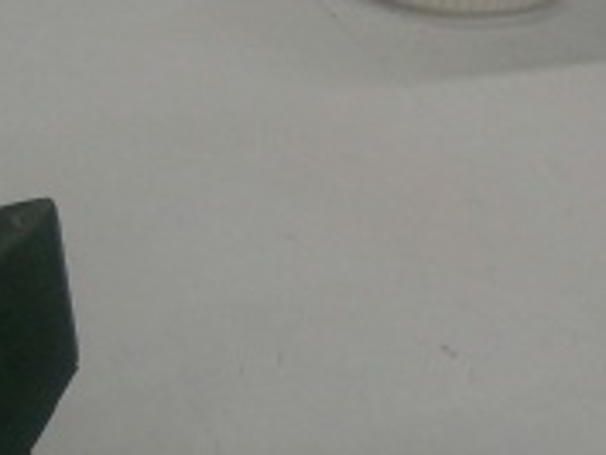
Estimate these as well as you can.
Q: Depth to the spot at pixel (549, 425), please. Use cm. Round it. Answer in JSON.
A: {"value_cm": 17}
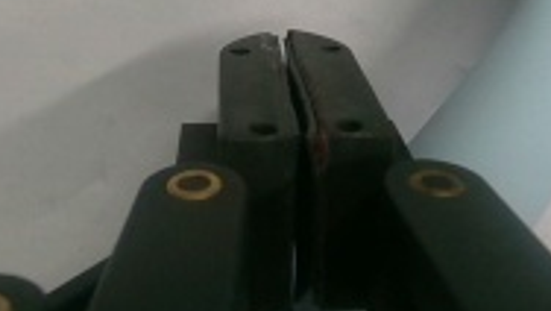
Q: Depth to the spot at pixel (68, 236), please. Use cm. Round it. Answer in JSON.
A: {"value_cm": 11}
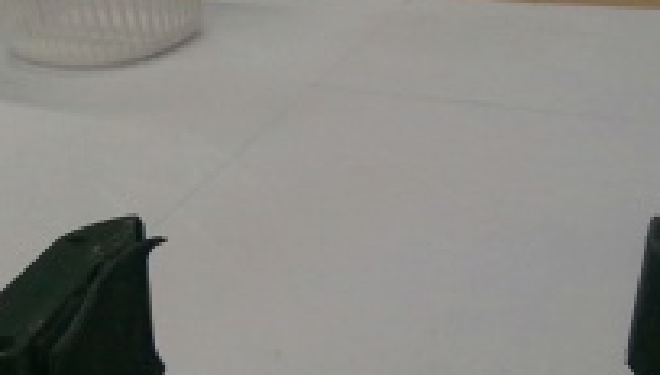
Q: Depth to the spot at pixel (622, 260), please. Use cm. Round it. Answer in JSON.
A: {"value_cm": 22}
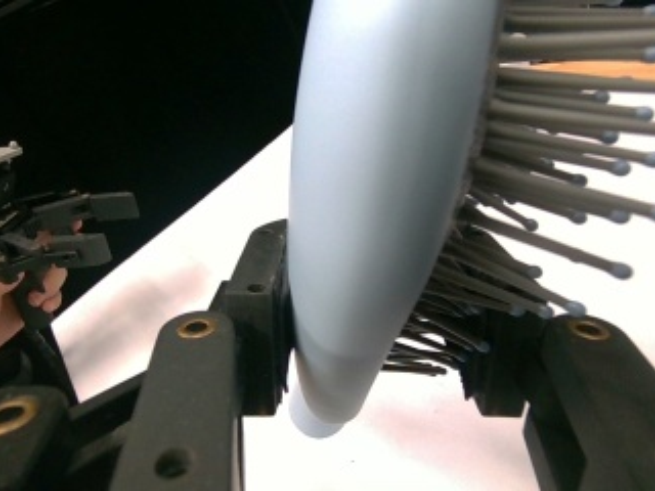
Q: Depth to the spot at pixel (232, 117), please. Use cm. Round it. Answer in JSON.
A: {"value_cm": 126}
